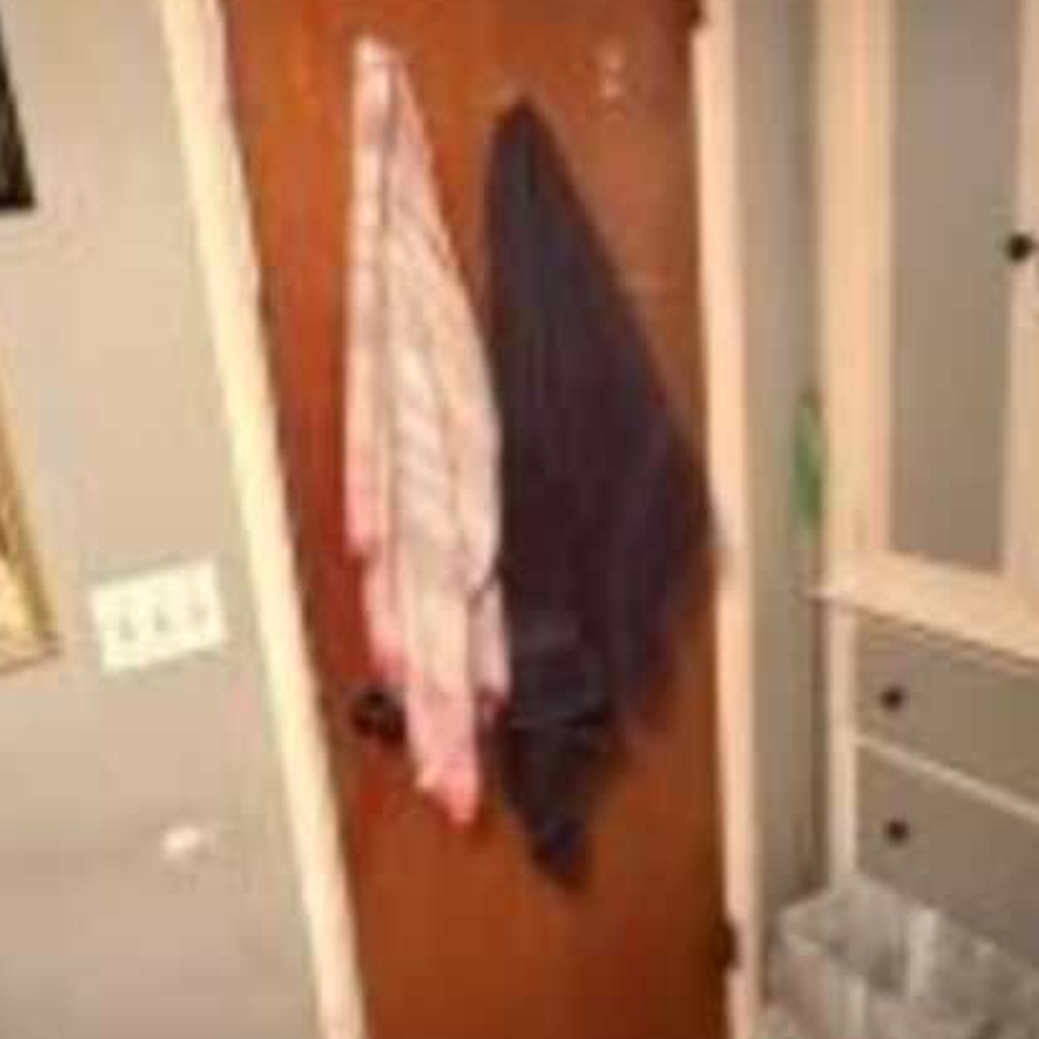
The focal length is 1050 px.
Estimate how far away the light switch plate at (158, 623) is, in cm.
133.9
